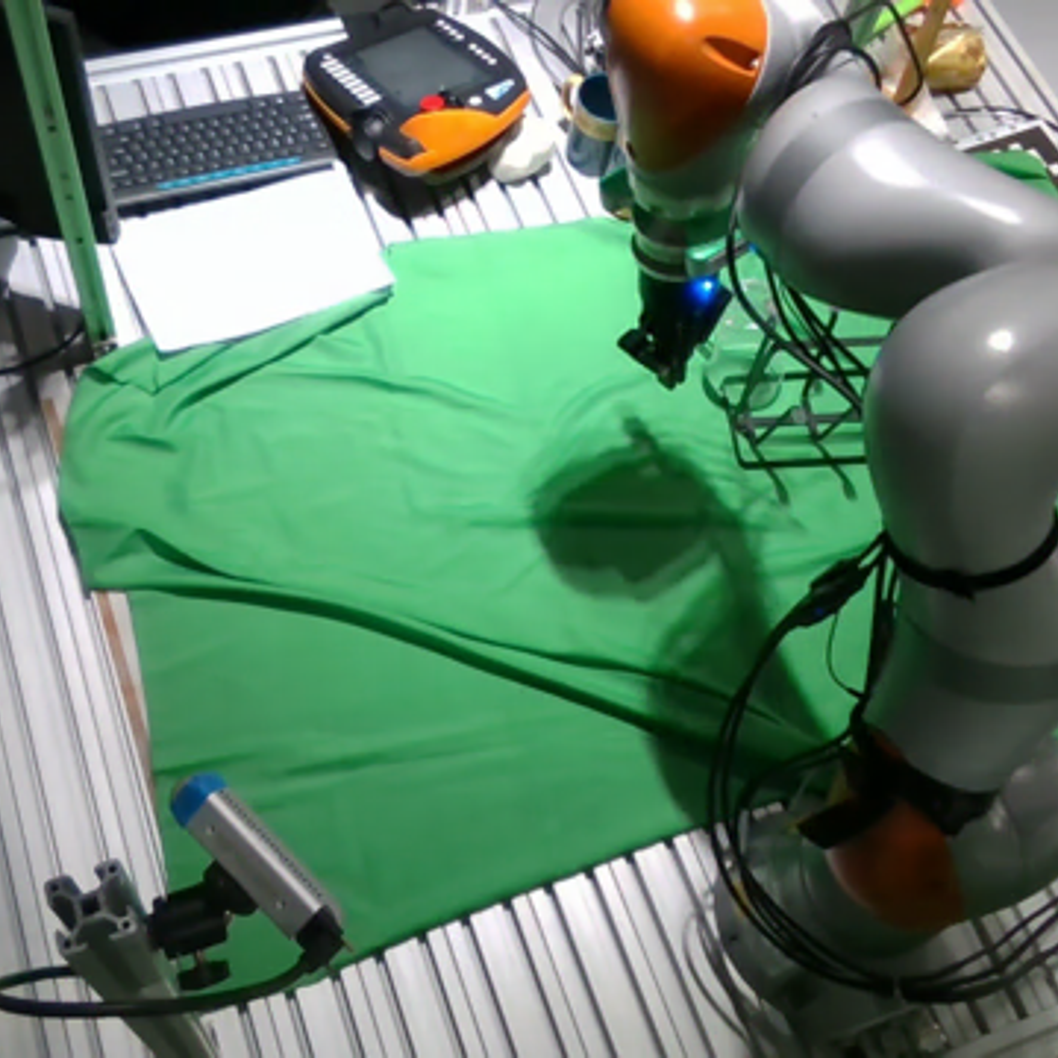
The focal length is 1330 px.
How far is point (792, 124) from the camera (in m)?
0.902
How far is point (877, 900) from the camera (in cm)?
96.1
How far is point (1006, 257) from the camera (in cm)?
83.1
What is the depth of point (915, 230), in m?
0.857
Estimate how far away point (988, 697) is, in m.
0.881
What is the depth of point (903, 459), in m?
0.786
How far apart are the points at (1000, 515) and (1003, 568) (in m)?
0.044
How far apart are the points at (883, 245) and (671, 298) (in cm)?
35.3
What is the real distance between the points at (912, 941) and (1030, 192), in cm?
53.3
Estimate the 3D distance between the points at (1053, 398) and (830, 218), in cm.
20.2
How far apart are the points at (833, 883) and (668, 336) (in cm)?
53.2
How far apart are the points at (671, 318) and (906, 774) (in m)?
0.503
